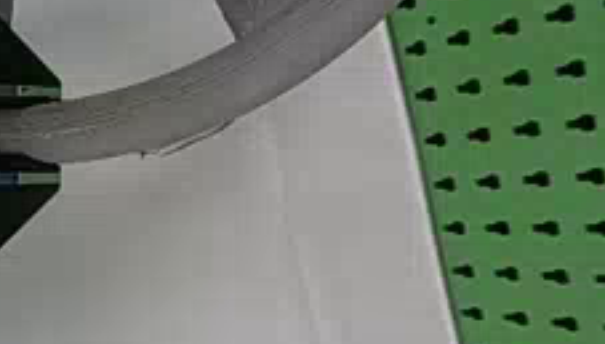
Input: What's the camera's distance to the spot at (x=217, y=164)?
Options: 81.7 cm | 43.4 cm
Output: 43.4 cm
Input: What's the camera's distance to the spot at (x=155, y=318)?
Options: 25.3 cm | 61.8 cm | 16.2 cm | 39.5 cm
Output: 39.5 cm
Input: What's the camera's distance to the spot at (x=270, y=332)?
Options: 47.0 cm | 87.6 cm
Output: 47.0 cm
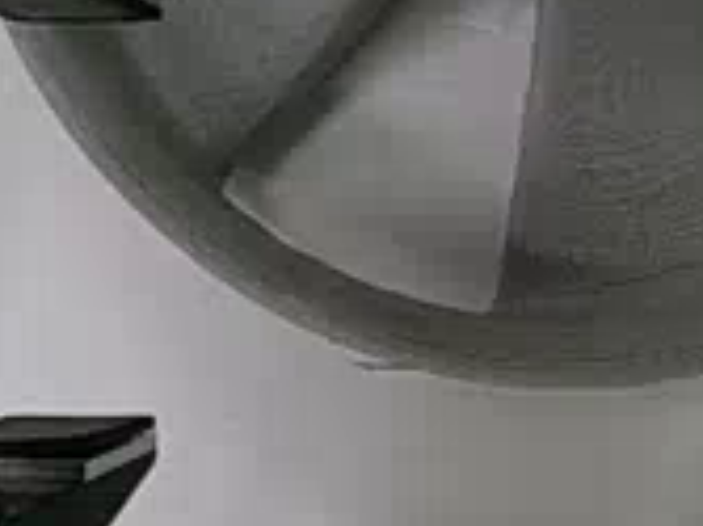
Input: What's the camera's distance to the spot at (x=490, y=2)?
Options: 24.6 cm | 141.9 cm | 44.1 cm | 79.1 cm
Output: 24.6 cm
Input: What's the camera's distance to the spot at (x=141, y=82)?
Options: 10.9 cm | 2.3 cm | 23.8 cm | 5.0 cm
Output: 23.8 cm
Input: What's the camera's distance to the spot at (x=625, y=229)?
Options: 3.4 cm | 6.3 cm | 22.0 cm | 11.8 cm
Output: 22.0 cm
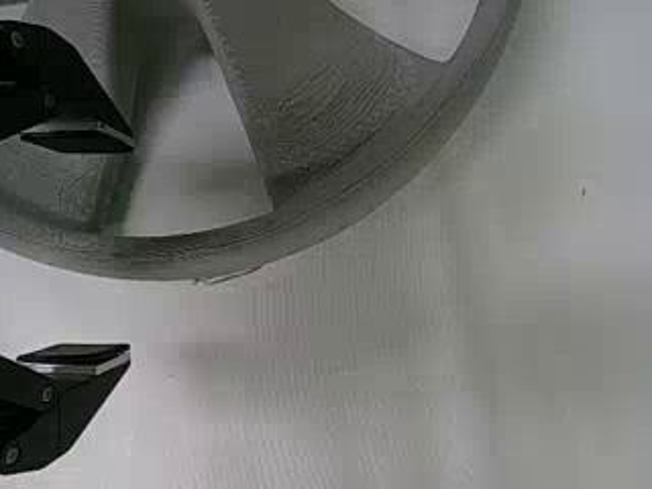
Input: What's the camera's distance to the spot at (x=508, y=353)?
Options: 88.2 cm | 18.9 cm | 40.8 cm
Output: 18.9 cm
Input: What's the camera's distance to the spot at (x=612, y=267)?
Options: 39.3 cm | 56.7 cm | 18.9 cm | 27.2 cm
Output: 18.9 cm
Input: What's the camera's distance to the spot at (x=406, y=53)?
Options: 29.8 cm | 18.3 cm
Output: 18.3 cm
